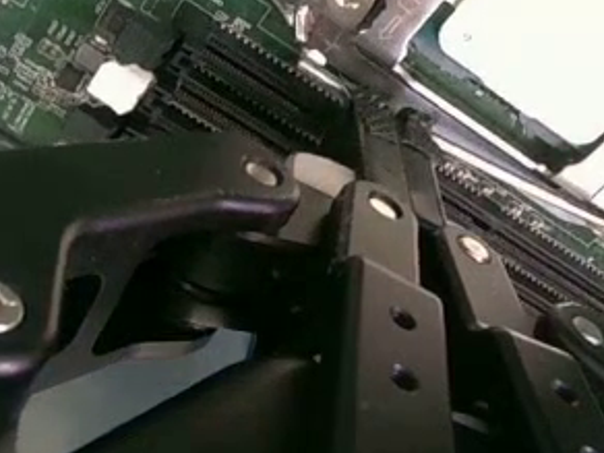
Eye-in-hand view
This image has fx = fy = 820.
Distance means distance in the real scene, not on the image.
From pixel (34, 69) to pixel (166, 21) it is 2.9 cm.
For pixel (212, 435) versus pixel (584, 7), closer to the camera is pixel (212, 435).
The distance between the lens and pixel (559, 398) is 9.2 cm.
The z-distance from the camera to pixel (166, 21) is 15.1 cm.
Between pixel (509, 34) and pixel (594, 218), the one closer to the camera is pixel (509, 34).
Relative to the camera, pixel (34, 69) sits at a depth of 15.9 cm.
In the real scene, pixel (212, 435) and pixel (594, 218) are separated by 11.8 cm, point to point.
